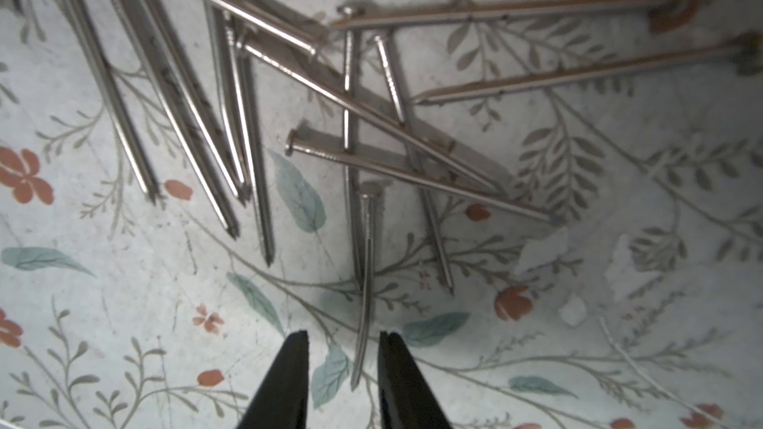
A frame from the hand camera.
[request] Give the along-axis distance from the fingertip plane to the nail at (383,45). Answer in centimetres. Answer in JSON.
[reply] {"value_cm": 2.1}
